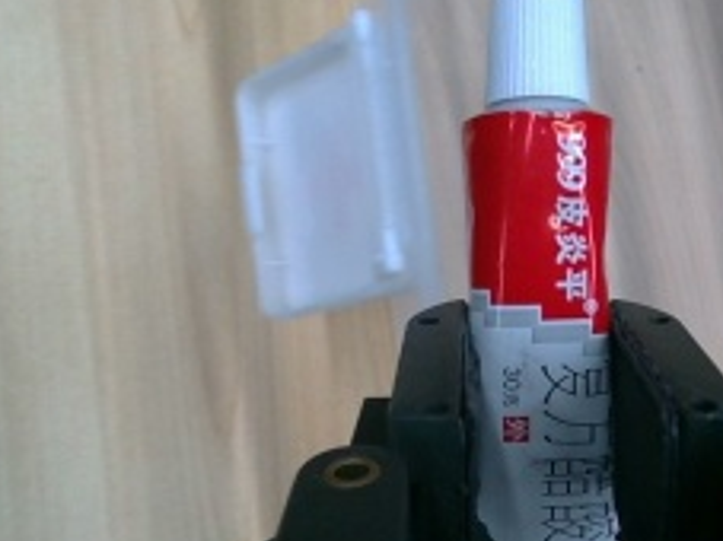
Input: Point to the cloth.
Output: I can't see the cloth here.
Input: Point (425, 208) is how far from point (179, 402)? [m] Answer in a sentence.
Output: Point (425, 208) lies at a distance from point (179, 402) of about 0.109 meters.
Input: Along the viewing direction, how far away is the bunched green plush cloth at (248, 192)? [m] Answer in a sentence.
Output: I can't spot any bunched green plush cloth.
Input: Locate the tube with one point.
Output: (539, 246)
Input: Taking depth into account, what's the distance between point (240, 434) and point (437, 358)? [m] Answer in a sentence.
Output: Going straight from point (240, 434) to point (437, 358) covers 0.169 meters.
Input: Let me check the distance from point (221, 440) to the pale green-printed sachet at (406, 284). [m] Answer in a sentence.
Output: I can't spot any pale green-printed sachet.
